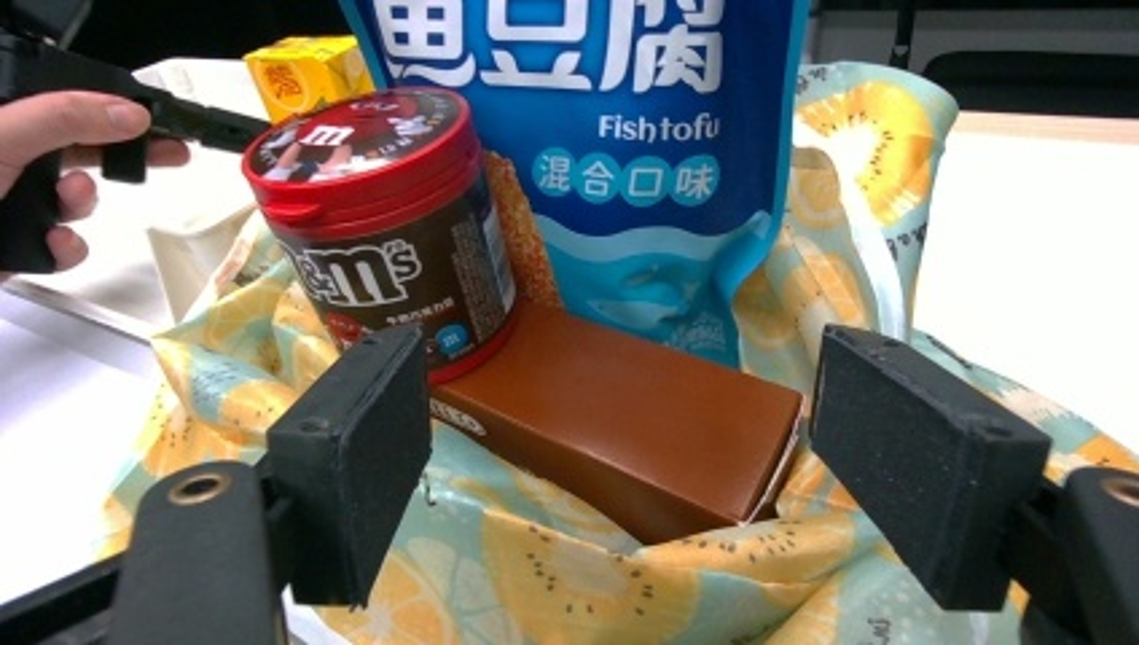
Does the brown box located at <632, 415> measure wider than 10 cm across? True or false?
False.
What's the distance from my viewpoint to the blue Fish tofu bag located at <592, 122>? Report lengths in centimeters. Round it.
Looks like 18 cm.
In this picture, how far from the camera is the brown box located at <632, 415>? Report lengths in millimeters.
169 mm from the camera.
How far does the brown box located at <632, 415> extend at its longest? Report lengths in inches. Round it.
About 4 in.
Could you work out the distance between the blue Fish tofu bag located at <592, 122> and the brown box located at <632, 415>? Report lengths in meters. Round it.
~0.09 m
